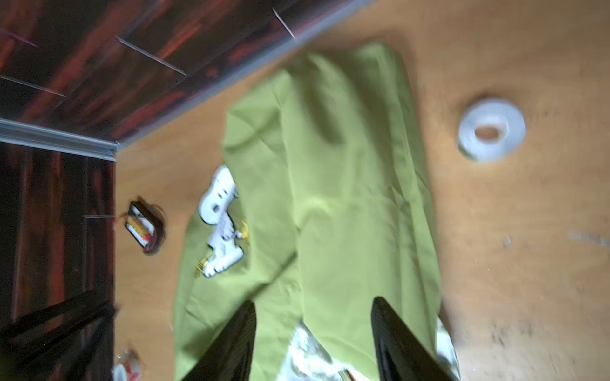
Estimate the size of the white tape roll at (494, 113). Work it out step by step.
Actual span: about 6.0 cm
Edge pixels: (491, 98), (491, 160)
Span in the image = 160 - 98 = 62 px
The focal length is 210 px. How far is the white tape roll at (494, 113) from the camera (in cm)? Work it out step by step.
Depth = focal length * actual span / span in the image = 210 * 6.0 / 62 = 20.3 cm
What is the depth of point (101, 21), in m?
0.308
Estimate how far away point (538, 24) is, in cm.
22.5
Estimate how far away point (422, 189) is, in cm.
23.2
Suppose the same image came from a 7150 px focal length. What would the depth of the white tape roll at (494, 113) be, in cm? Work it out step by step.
Depth = focal length * actual span / span in the image = 7150 * 6.0 / 62 = 691.9 cm
